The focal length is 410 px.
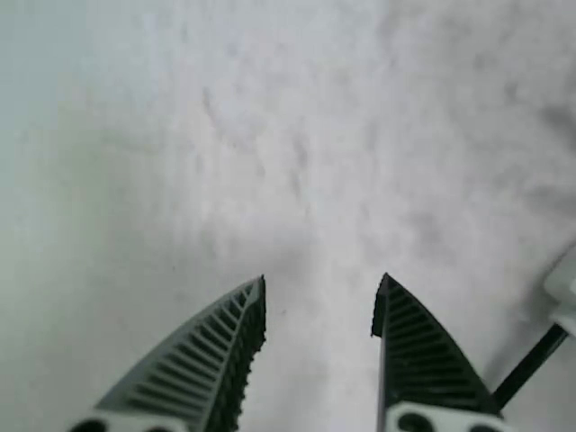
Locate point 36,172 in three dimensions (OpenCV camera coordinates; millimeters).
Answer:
(-105, -17, 178)

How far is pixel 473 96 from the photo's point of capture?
0.150m

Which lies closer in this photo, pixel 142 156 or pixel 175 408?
pixel 175 408

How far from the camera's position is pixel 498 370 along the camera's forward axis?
0.144 meters

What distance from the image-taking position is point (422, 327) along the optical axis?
3.92 inches

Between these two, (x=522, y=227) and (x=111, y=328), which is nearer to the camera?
(x=522, y=227)

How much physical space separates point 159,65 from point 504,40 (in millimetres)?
133

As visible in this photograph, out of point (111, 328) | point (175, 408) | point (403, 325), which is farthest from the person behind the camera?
point (111, 328)

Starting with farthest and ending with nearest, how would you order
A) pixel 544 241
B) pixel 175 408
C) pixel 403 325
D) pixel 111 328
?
1. pixel 111 328
2. pixel 544 241
3. pixel 403 325
4. pixel 175 408

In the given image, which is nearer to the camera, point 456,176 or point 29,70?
point 456,176

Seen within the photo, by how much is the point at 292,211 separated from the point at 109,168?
0.080 meters

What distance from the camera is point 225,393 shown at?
0.086 meters

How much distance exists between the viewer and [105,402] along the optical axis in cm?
8.0

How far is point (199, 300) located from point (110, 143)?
0.248ft

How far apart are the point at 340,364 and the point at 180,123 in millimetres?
113

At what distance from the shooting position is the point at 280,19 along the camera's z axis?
163 millimetres

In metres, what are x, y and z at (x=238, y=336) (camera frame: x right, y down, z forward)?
(-0.010, 0.031, 0.101)

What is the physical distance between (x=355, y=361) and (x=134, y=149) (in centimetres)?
12.1

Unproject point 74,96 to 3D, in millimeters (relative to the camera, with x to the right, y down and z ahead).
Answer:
(-89, -49, 177)

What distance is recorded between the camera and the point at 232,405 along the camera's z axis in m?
0.089

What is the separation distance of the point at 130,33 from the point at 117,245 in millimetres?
89

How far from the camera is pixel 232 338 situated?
9.9 centimetres

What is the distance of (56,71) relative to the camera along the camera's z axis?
0.180m
